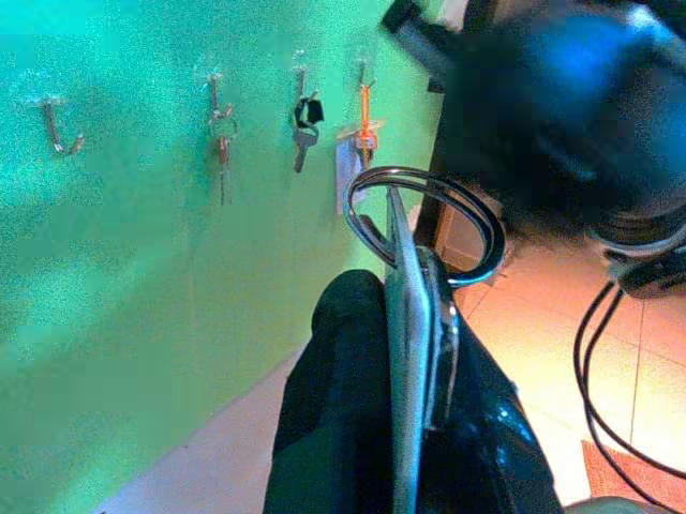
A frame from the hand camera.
The bare hook at pixel (53, 127) lies at roughly 8 in from the camera.
The point at (29, 306) has a depth from the camera of 9 in.
Of the point at (381, 424) and the point at (146, 287), the lower depth value goes to the point at (381, 424).
